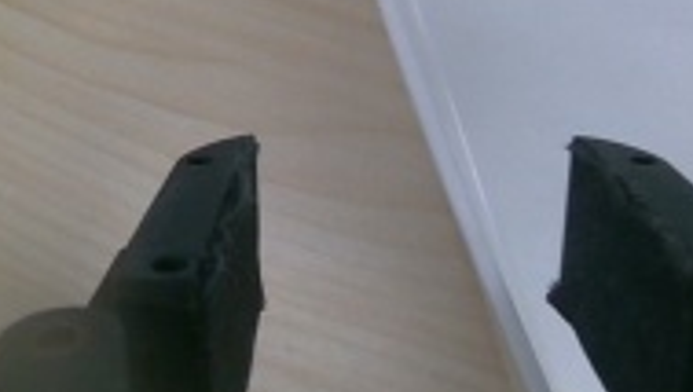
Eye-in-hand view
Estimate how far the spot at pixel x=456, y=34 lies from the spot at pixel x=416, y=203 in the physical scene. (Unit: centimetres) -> 5.8 cm
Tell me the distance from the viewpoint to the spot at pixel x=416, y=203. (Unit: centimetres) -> 21.5 cm
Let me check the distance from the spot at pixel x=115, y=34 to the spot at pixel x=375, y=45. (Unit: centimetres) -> 8.7 cm
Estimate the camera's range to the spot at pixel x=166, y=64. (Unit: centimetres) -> 24.9 cm
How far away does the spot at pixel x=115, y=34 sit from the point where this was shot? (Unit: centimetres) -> 25.8 cm
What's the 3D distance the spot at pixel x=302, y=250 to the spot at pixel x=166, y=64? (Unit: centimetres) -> 8.0 cm
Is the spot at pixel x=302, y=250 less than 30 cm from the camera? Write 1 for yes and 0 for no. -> 1
